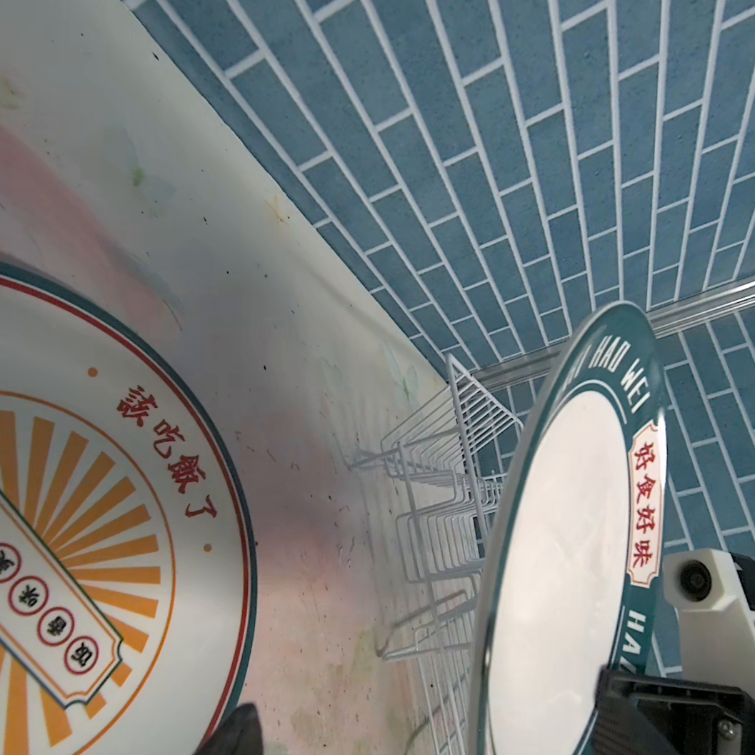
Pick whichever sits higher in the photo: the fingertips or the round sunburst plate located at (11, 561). The round sunburst plate located at (11, 561)
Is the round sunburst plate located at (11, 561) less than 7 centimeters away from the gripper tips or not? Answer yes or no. No
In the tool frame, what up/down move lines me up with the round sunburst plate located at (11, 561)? 2.3 centimeters down
